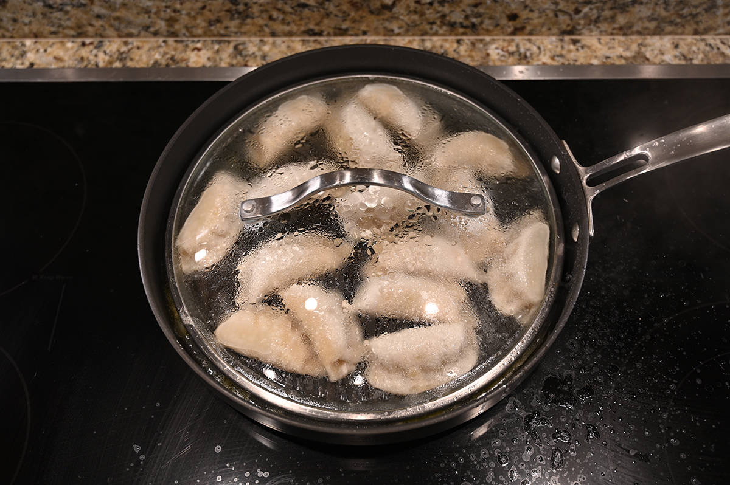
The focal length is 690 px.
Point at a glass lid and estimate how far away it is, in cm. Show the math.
Position in the image: (362, 250)
Endpoints: (169, 262), (558, 236)
Apparent size = √((558 - 169)² + (262 - 236)²) = 390 px
True size ≈ 27.2 cm
Depth = focal length × true size / apparent size = 690 × 27.2 / 390 = 48.1 cm
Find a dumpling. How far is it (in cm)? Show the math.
Position in the image: (413, 299)
Endpoints: (356, 293), (470, 306)
Apparent size = √((470 - 356)² + (306 - 293)²) = 115 px
True size ≈ 7.8 cm
Depth = focal length × true size / apparent size = 690 × 7.8 / 115 = 46.8 cm
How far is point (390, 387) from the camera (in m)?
0.455
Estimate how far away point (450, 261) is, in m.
0.478
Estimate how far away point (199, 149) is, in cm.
54.7
